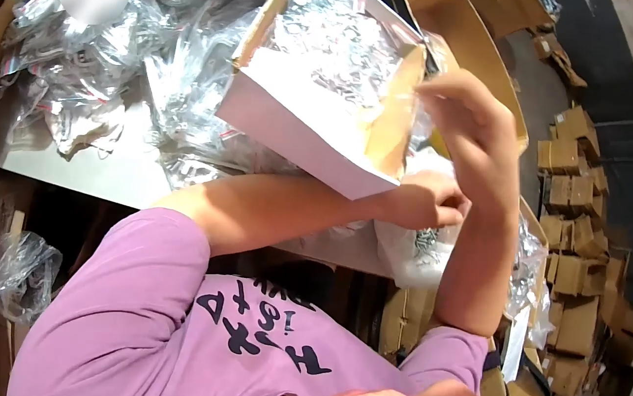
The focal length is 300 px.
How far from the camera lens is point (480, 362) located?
0.914 ft

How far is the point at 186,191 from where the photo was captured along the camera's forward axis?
27.5cm

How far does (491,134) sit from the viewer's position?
194 mm

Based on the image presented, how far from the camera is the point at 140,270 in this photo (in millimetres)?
177

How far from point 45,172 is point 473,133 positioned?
17.86 inches

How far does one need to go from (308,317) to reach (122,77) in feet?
1.183

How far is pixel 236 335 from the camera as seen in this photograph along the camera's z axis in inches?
9.67

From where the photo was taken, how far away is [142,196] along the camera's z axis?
31.8cm

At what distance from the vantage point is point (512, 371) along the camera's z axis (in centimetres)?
57.1

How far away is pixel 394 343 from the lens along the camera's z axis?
0.631m

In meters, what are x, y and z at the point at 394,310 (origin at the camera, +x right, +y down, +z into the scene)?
(0.186, 0.254, 0.651)

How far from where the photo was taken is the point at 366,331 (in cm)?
73.3

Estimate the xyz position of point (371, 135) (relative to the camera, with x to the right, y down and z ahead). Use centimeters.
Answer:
(5.9, -6.8, 31.7)

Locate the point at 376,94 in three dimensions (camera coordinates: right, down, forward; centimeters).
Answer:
(7.3, -12.1, 33.7)
